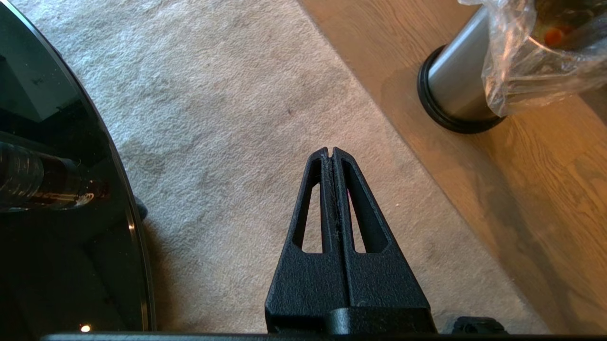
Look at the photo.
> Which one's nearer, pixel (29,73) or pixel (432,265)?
pixel (29,73)
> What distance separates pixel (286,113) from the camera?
approximately 29.1 inches
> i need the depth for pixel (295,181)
approximately 27.9 inches
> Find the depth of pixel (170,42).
approximately 30.4 inches
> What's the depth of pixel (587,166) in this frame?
approximately 28.4 inches
